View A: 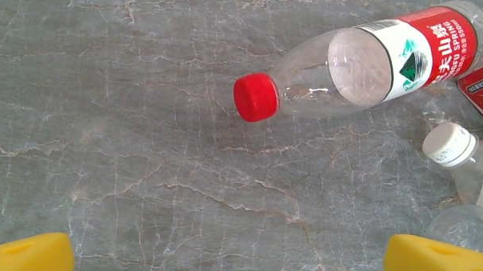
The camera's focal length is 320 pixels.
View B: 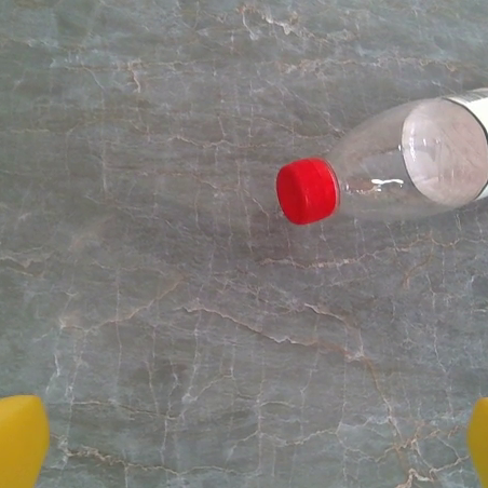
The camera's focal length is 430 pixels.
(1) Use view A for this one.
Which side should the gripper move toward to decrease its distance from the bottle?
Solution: Right
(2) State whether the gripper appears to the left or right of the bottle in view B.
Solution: Left
